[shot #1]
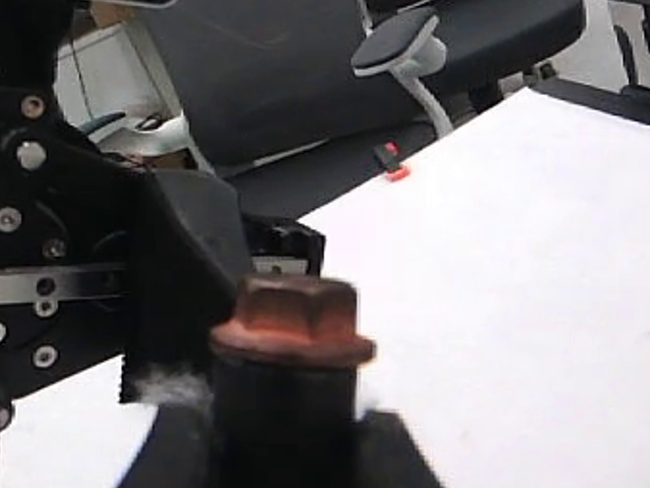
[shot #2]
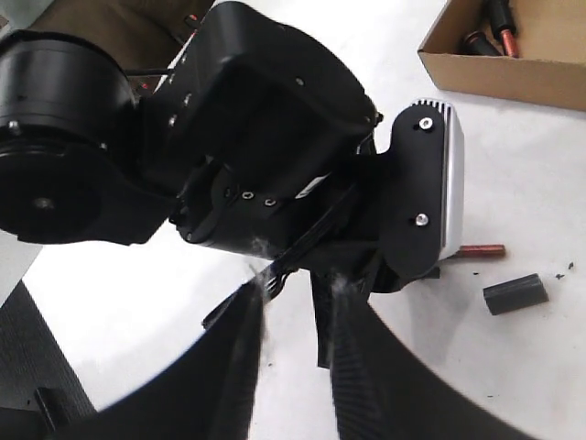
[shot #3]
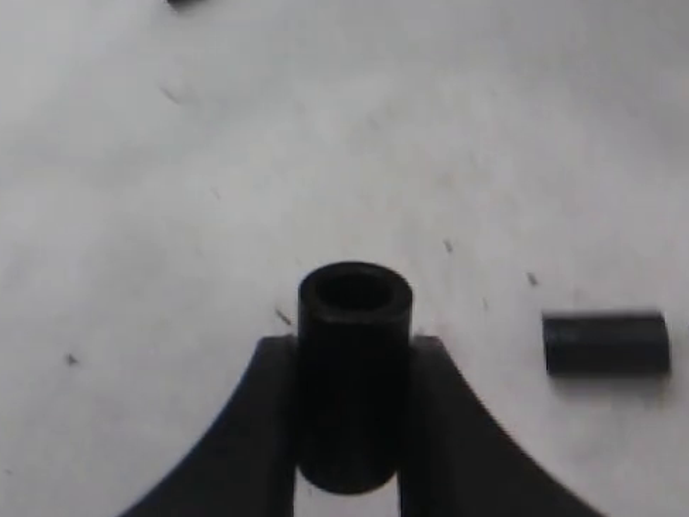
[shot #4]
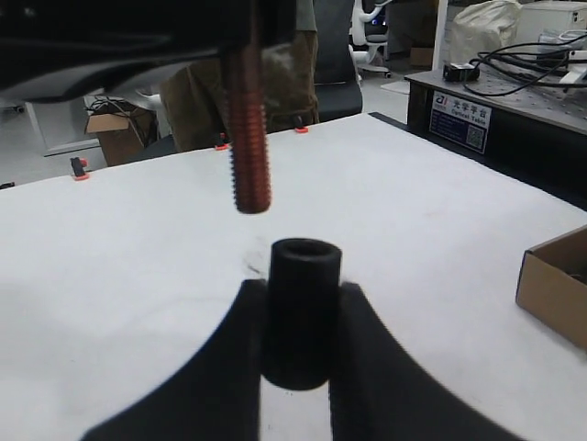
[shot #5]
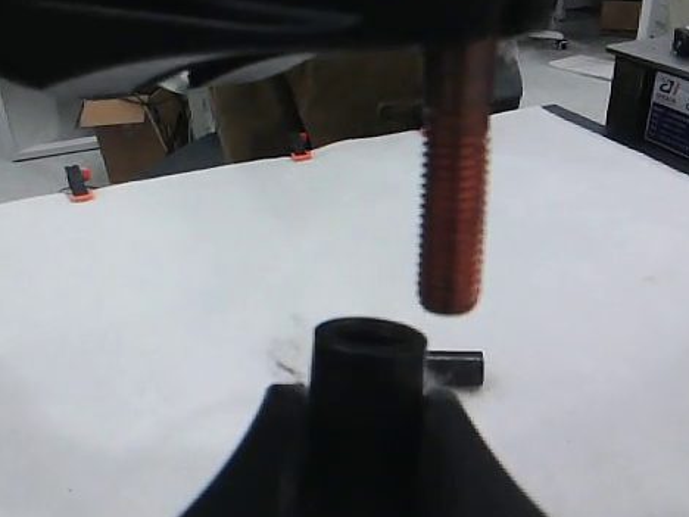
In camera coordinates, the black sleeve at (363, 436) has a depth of 105 millimetres.
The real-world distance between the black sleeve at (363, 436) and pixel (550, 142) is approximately 623 millimetres.
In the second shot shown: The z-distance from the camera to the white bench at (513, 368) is 268 millimetres.
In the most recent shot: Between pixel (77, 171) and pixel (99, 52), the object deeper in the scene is pixel (77, 171).
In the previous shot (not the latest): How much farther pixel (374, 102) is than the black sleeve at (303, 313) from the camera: 3065 millimetres.
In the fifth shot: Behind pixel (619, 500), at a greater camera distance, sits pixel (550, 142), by 375 millimetres.
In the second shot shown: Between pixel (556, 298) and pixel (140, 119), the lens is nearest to pixel (140, 119).
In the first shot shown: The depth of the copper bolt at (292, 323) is 103 millimetres.
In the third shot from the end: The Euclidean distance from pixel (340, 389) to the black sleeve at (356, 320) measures 11 millimetres.
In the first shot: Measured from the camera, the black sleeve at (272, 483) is 101 millimetres away.
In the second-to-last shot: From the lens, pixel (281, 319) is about 106 millimetres away.
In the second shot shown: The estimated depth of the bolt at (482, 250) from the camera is 302 millimetres.
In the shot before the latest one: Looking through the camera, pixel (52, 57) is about 101 millimetres away.
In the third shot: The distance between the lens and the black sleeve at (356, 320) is 100 millimetres.
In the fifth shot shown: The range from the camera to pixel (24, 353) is 426 millimetres.
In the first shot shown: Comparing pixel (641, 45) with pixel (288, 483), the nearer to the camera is pixel (288, 483).
